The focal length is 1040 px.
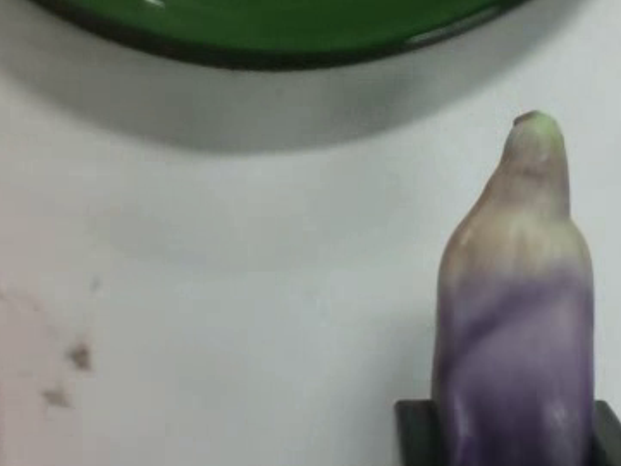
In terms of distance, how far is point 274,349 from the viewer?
0.246 meters

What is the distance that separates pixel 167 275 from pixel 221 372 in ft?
0.088

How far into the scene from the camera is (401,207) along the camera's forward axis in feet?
0.822

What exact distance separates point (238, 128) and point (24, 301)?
6.7cm

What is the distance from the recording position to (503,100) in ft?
0.833

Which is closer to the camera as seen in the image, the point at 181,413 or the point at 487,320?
the point at 487,320

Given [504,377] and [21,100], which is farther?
[21,100]

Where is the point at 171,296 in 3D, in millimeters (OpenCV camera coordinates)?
(-34, 15, 250)

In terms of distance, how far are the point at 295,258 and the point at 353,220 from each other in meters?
0.017

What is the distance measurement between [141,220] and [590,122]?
0.365 feet

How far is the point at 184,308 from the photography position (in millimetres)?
250

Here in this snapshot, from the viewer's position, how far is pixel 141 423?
0.245 m

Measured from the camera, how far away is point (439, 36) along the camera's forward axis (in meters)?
0.241

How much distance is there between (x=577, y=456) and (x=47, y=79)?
0.170 metres

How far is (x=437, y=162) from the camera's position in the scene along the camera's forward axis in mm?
252

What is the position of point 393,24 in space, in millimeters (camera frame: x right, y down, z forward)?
(19, -48, 242)

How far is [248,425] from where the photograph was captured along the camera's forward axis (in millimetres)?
243

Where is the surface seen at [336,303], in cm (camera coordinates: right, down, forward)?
(0.6, 1.7, 24.7)

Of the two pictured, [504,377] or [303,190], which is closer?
[504,377]

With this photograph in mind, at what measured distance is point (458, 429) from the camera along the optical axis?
15.5 centimetres

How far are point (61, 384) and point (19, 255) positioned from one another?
0.033 m
